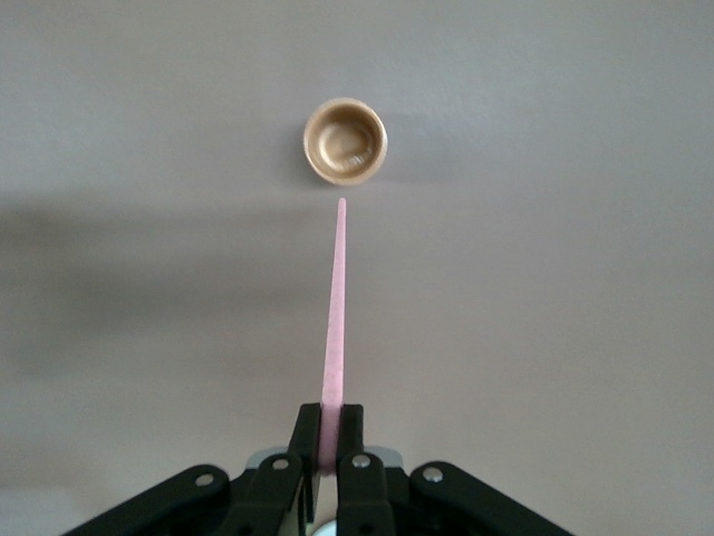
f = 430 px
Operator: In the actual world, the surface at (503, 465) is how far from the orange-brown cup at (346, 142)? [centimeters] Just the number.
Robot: 53.9
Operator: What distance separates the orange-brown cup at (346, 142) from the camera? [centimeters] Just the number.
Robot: 53.4
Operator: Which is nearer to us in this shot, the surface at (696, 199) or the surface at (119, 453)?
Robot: surface at (696, 199)
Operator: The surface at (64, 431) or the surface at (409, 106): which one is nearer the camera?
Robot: surface at (409, 106)
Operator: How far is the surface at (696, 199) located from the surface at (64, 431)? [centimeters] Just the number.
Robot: 95.6
